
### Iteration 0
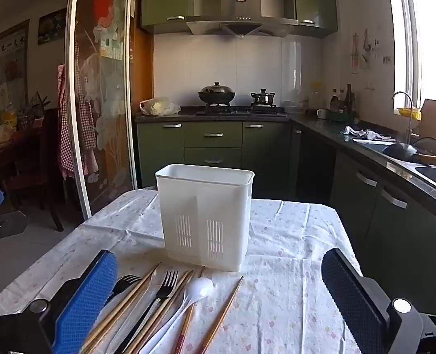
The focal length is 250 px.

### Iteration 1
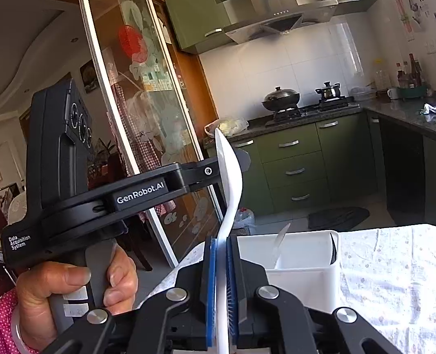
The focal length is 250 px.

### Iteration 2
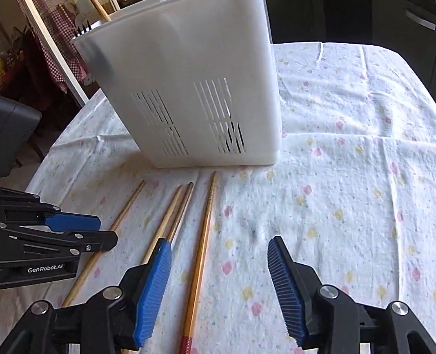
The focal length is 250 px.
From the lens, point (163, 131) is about 0.2 m away.
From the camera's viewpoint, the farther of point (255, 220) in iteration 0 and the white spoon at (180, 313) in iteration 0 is point (255, 220) in iteration 0.
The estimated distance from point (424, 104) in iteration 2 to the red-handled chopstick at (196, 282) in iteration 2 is 0.3 m.
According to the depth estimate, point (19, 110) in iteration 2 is 0.1 m from the camera.
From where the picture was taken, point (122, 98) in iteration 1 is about 1.2 m away.
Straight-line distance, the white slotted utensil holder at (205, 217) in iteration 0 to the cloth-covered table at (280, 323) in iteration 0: 0.2 m.
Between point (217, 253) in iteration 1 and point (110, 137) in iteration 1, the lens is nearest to point (217, 253) in iteration 1.
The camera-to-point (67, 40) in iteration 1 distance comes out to 2.2 m.
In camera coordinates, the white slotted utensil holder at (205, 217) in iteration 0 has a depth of 0.4 m.
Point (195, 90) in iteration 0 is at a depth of 2.4 m.
